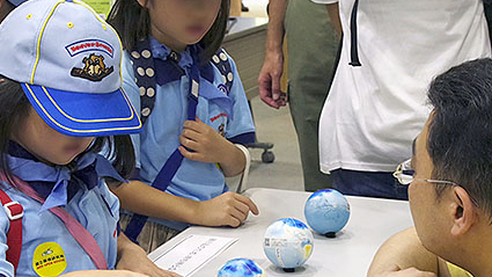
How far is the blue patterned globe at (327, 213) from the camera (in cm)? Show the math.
Endpoints: (327, 189), (327, 237)
Physical size ≈ 11.0 cm
Apparent size = 237 - 189 = 48 px
Focal length ≈ 870 px
Distance = focal length × physical size / apparent size = 870 × 11.0 / 48 = 199.4 cm
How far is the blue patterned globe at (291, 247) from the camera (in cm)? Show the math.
Endpoints: (288, 217), (288, 271)
Physical size ≈ 11.0 cm
Apparent size = 271 - 217 = 54 px
Distance = focal length × physical size / apparent size = 870 × 11.0 / 54 = 177.2 cm
